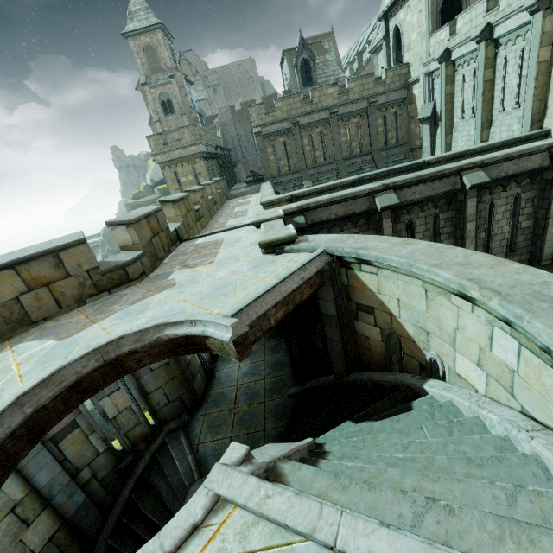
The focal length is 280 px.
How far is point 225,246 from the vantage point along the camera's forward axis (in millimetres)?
8180

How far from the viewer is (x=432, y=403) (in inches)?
165

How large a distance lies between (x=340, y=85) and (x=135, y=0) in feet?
99.7

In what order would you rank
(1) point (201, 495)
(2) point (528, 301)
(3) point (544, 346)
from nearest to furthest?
(1) point (201, 495) → (3) point (544, 346) → (2) point (528, 301)

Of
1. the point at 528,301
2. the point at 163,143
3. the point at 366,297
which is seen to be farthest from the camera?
the point at 163,143

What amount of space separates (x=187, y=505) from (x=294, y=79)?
45539mm

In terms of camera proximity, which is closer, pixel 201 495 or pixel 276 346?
pixel 201 495

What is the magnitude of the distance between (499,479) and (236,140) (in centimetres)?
4676

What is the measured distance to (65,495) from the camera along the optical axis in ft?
20.7

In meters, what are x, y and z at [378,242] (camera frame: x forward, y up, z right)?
(5.27, 0.65, 1.95)

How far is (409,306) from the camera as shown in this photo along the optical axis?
15.8 feet

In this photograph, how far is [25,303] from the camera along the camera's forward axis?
18.7 feet

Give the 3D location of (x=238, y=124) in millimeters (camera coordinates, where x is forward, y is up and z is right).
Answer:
(41625, 22829, -5788)

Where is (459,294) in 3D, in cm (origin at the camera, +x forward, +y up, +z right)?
(364, -23, 241)

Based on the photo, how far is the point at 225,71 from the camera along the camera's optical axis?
6825 cm

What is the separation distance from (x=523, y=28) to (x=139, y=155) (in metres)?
83.5

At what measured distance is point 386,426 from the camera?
12.3 ft

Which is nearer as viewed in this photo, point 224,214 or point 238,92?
point 224,214

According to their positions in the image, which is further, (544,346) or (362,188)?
(362,188)

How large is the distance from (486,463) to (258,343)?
9.08m

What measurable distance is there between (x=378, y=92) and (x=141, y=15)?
3723 cm

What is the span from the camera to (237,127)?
4175 centimetres

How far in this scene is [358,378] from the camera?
6.32m
